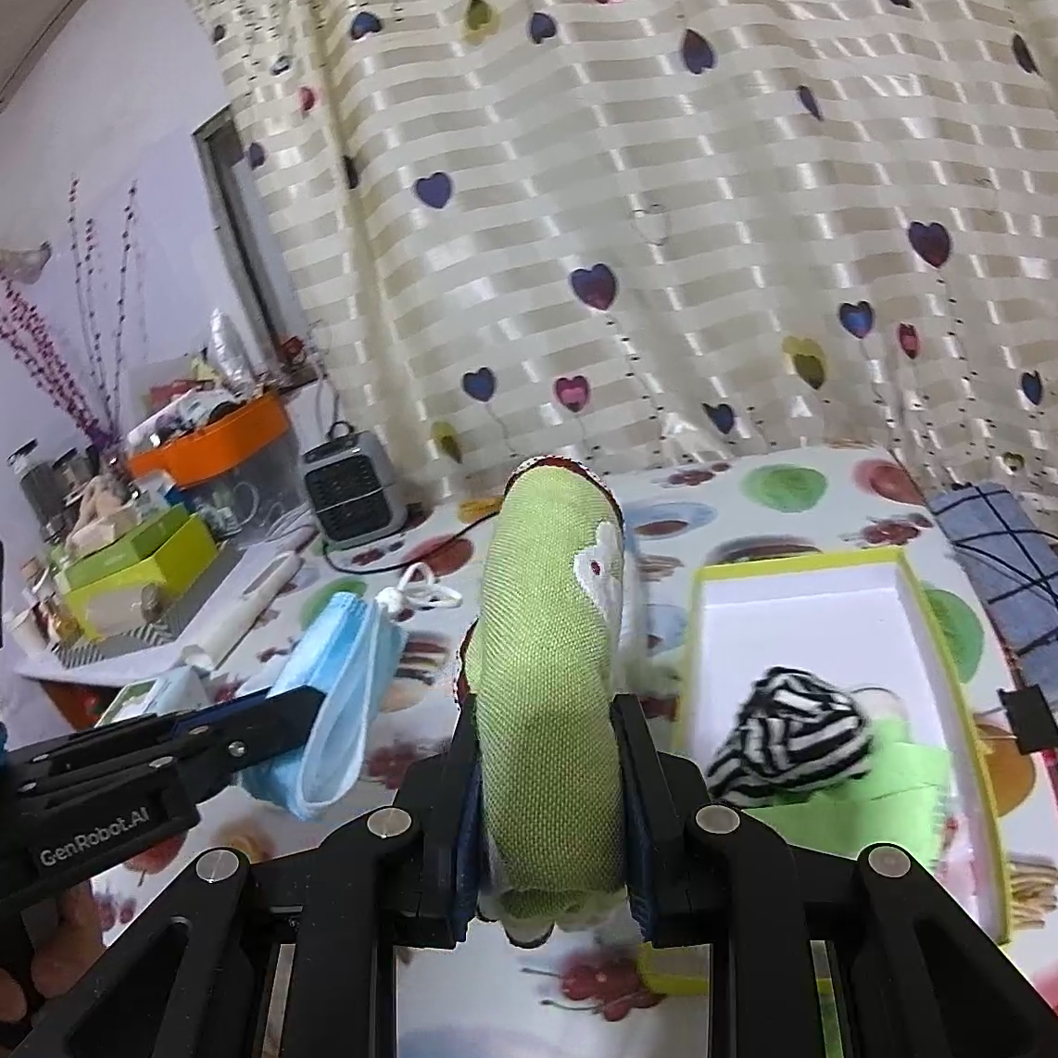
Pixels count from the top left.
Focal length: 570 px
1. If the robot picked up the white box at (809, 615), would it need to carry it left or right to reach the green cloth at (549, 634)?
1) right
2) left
2) left
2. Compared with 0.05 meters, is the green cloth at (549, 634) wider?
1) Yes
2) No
2) No
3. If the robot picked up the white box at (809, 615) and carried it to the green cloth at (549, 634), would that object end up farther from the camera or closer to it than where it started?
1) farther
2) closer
2) closer
